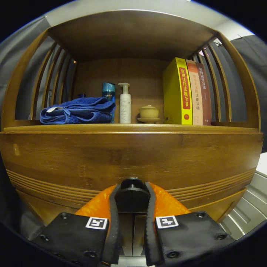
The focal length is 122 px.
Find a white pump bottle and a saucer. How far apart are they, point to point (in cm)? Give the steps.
White pump bottle: at (125, 103), depth ~ 46.5 cm
Saucer: at (149, 119), depth ~ 44.4 cm
Difference across the image ~ 12.1 cm
Depth difference = 46.5 - 44.4 = 2.1 cm
Straight-line distance = sqrt(difference across the image**2 + depth difference**2) = sqrt(12.1**2 + 2.1**2) = 12.3 cm
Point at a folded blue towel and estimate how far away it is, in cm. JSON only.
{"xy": [78, 111], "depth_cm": 24.1}
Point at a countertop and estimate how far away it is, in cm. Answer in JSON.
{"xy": [130, 128], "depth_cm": 13.7}
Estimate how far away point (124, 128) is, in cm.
13.6
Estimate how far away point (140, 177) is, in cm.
14.4
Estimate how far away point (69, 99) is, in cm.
46.1
